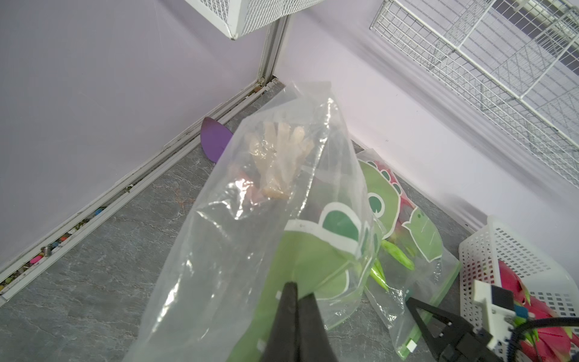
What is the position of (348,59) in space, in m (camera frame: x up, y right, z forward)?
(0.283, 0.144, 0.516)

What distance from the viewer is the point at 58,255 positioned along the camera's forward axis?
0.27 metres

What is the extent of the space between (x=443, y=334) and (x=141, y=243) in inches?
18.70

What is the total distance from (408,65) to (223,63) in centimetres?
41.7

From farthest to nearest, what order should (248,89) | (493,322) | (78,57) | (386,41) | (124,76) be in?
(248,89) > (386,41) > (493,322) > (124,76) > (78,57)

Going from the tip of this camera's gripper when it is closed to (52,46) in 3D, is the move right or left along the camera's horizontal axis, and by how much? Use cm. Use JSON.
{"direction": "left", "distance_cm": 23.8}

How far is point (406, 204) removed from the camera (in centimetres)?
42.2

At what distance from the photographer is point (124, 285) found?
280 mm

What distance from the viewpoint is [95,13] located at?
217 mm

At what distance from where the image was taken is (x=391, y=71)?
489mm

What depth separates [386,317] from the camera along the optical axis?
1.280 ft

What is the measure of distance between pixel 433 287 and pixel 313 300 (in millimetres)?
523

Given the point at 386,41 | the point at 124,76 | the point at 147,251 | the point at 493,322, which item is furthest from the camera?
the point at 386,41

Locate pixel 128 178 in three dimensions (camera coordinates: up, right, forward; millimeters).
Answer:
(0, -276, 344)

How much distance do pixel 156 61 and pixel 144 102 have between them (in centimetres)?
6.3

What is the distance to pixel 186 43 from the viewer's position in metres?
0.34

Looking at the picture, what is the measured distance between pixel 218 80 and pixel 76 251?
0.38 metres

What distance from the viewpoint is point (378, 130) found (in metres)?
0.59

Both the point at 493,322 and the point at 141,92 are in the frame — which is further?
the point at 493,322

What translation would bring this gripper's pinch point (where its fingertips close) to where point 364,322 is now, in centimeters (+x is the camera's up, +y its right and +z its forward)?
(-19.6, 13.2, 27.6)

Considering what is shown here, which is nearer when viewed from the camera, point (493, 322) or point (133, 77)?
point (133, 77)

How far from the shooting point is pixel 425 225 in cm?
42.7

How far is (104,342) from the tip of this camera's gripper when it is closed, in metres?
0.31

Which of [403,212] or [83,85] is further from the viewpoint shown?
[403,212]

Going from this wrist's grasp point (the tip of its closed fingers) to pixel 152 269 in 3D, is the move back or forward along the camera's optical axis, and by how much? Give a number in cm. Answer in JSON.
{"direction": "forward", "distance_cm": 20.3}

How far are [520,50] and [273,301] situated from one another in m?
0.58

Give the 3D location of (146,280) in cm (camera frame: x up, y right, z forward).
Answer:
(-13.7, -20.8, 29.0)
